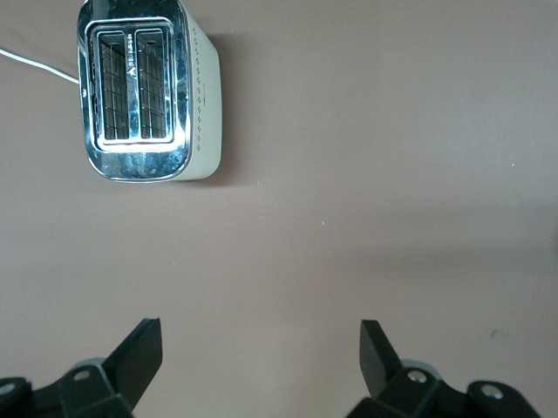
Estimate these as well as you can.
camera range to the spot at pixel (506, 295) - 23.7 inches
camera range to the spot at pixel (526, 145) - 22.7 inches
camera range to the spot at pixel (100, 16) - 17.3 inches
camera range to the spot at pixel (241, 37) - 23.7 inches
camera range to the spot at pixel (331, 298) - 24.8 inches
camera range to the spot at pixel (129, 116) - 18.2 inches
